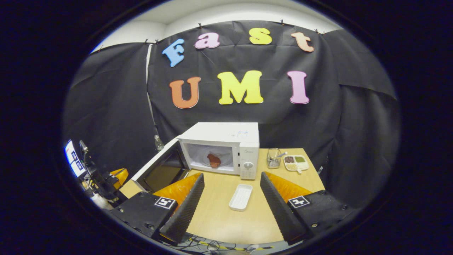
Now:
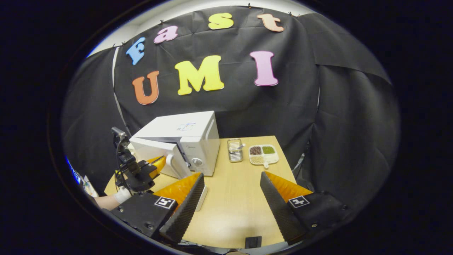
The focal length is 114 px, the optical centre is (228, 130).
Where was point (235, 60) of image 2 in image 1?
[274, 77]
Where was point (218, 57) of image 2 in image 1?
[259, 73]
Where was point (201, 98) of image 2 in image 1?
[241, 110]
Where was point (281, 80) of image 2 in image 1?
[311, 98]
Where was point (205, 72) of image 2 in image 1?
[246, 85]
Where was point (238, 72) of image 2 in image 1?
[276, 89]
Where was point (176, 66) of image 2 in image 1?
[219, 76]
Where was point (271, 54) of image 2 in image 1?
[305, 74]
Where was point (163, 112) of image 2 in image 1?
[200, 118]
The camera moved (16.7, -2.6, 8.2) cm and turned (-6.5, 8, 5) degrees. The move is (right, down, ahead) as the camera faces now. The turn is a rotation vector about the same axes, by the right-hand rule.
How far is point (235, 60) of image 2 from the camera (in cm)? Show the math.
Match in image 1: (274, 77)
Lens distortion: too large to triangulate
Depth by eye ≈ 65.2 cm
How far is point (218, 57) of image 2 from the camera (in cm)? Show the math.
Match in image 1: (259, 73)
Lens distortion: too large to triangulate
Depth by eye ≈ 64.7 cm
